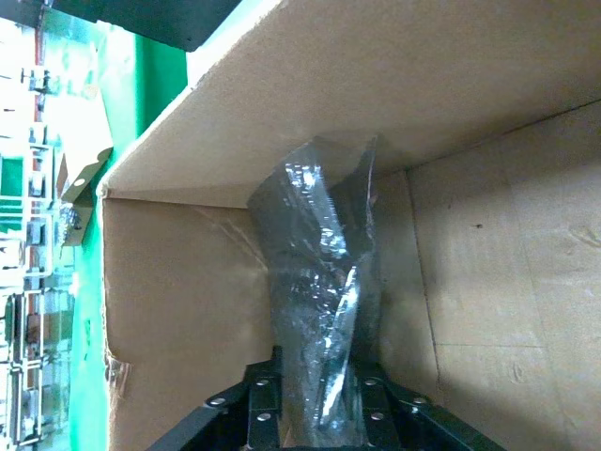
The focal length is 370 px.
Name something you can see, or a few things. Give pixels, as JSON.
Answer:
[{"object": "packaging", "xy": [324, 311]}]

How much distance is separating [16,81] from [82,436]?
7181mm

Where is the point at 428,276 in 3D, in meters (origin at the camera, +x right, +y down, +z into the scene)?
(0.082, 0.033, 0.232)

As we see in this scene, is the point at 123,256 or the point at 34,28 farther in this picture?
the point at 34,28

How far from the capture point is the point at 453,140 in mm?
201

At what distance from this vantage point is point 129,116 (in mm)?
774

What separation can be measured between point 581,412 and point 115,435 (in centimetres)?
24.0

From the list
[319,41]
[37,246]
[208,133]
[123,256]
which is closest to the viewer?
[319,41]

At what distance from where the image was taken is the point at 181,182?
0.223 meters

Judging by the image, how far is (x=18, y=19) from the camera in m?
6.200

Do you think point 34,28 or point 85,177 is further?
point 34,28

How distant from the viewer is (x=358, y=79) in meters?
0.136

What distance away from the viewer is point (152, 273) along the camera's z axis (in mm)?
237

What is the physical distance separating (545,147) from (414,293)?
0.111 metres

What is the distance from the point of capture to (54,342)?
16.301 ft

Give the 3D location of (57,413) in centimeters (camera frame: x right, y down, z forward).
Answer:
(-308.3, 243.6, 467.4)

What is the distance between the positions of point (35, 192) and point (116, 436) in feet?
21.665

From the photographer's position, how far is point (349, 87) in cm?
14.2
